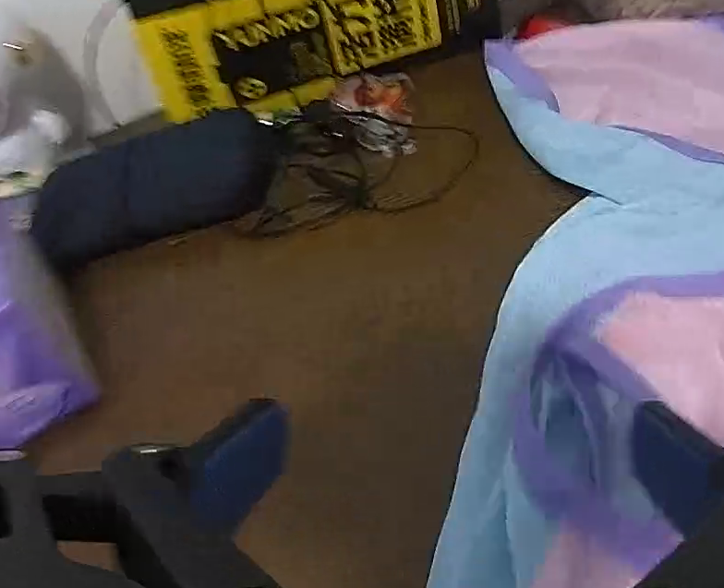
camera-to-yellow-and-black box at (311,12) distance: 34.8 cm
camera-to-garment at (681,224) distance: 26.2 cm
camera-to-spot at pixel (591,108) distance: 32.4 cm
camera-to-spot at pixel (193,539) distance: 7.4 cm
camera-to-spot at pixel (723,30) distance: 33.1 cm
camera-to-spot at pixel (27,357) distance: 25.2 cm
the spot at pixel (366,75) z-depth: 38.2 cm
